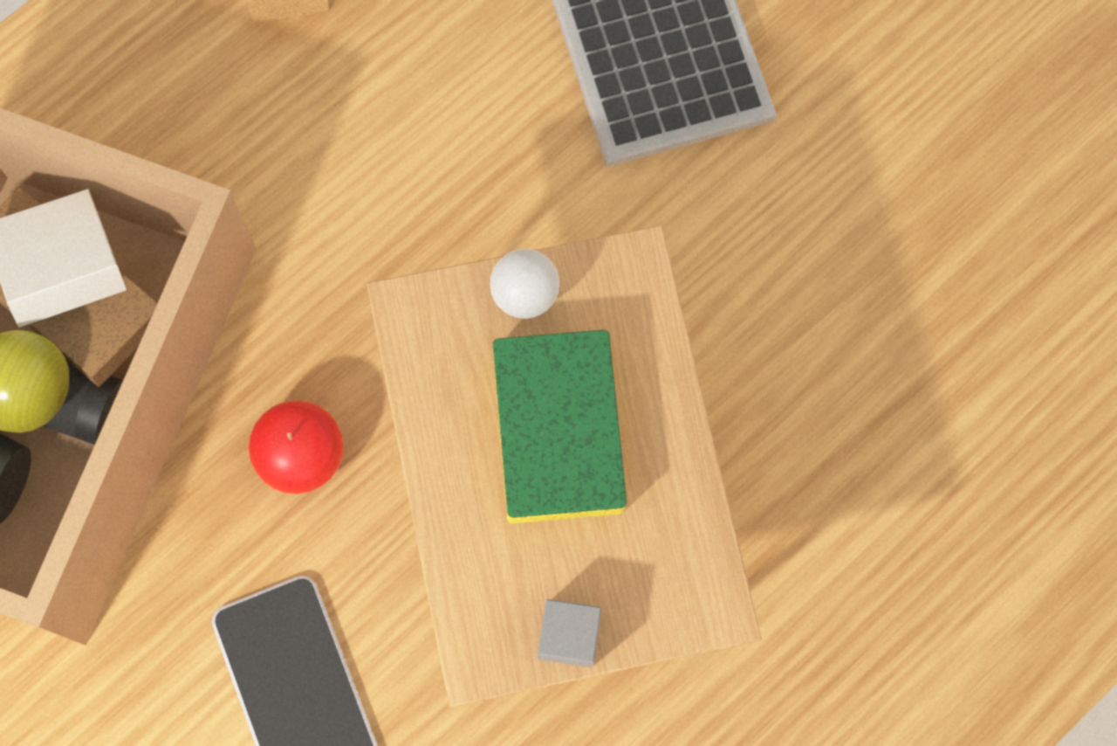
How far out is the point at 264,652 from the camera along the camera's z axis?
3.775 feet

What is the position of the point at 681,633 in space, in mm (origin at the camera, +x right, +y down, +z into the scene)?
(74, 156, 1028)

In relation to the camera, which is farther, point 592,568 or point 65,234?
point 65,234

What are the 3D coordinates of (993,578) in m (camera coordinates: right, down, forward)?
(0.301, 0.142, 1.185)

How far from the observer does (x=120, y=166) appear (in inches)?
43.89

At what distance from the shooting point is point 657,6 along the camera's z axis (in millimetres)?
1266

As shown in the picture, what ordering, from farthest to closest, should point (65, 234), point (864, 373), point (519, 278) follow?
point (864, 373), point (65, 234), point (519, 278)

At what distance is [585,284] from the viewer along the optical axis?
42.56 inches

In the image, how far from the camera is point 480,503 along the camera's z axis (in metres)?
1.04

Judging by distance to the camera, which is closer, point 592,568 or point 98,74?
point 592,568

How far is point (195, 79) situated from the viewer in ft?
4.13

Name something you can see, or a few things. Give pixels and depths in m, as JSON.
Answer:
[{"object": "box", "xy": [56, 259], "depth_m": 1.114}, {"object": "ball", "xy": [524, 283], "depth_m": 1.036}]

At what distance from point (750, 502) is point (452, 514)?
24.9 cm

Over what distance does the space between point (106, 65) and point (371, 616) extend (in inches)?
17.75

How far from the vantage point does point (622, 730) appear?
45.38 inches

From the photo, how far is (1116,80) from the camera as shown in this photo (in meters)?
1.28

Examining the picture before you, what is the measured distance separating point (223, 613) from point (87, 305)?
0.23m

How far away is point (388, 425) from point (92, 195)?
26.2 centimetres
